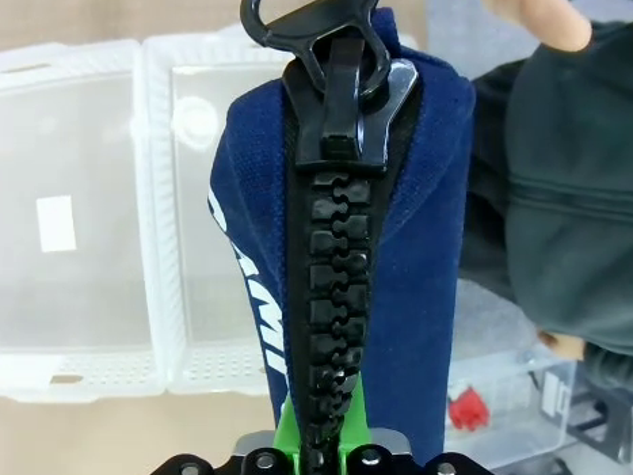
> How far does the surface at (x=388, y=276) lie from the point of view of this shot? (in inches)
4.9 inches.
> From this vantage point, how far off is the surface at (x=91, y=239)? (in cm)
42.5 centimeters.
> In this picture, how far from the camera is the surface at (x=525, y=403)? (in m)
1.599 meters.
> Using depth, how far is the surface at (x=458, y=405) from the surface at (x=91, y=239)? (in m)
1.387 meters.
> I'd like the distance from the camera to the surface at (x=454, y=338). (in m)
1.509 meters.
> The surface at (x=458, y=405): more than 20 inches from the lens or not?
Yes.
